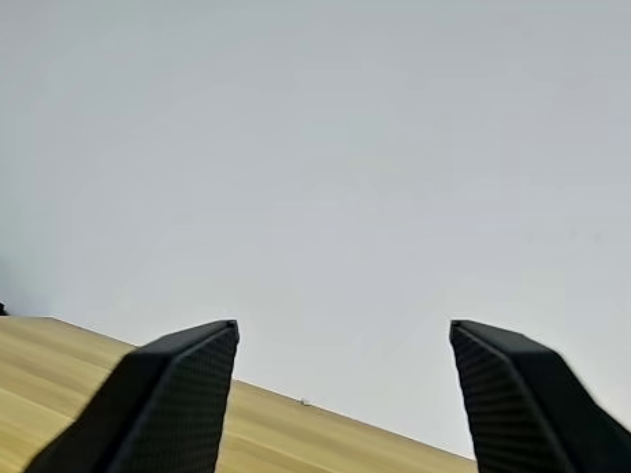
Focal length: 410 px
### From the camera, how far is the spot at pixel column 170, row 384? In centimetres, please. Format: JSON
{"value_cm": 6.8}

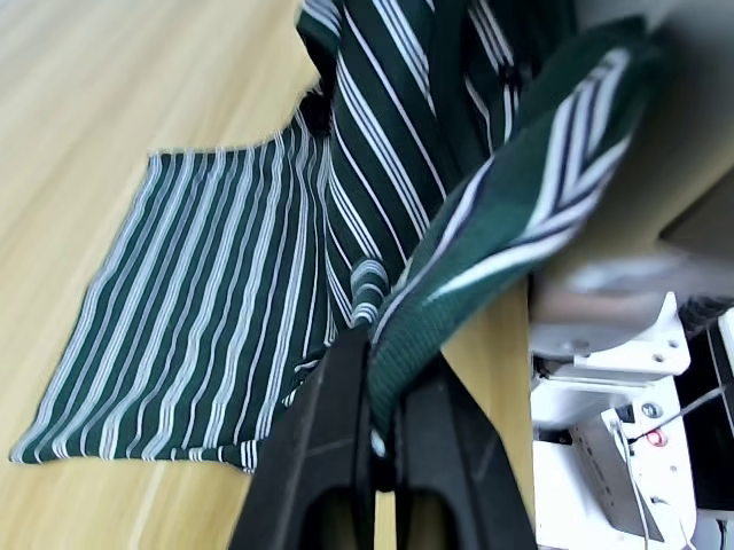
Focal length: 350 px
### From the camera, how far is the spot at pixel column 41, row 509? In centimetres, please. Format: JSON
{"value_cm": 22.5}

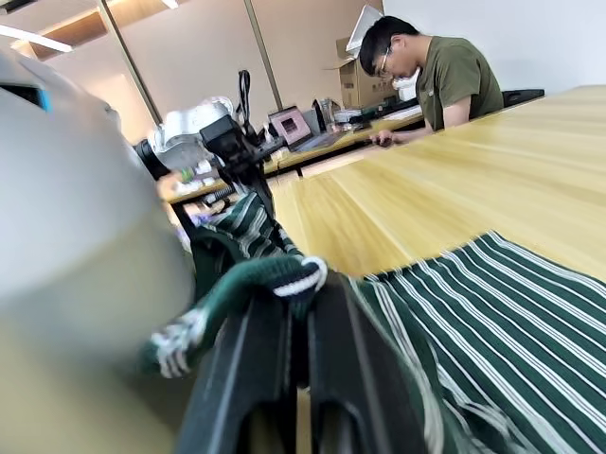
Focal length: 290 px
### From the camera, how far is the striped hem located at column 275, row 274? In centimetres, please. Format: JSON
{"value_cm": 6.9}

